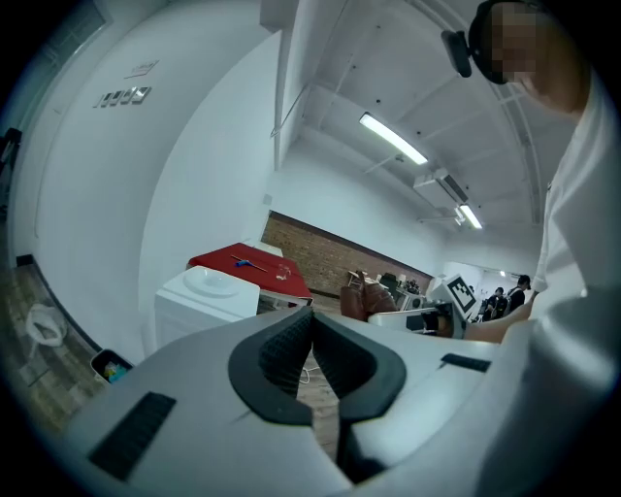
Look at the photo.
Measured from the camera, point (250, 199) is 1.69 metres away.
The range from the camera to point (347, 194) is 3.04 metres.
Measured from the camera, the farther of point (333, 245) and point (429, 275) is point (429, 275).
The depth of point (398, 277) minus the depth of point (251, 123) comes out to 2.72 metres.
Looking through the camera, point (433, 213) is about 3.43 metres away.
Between point (250, 199) and point (333, 245), the distance is 2.02 metres.
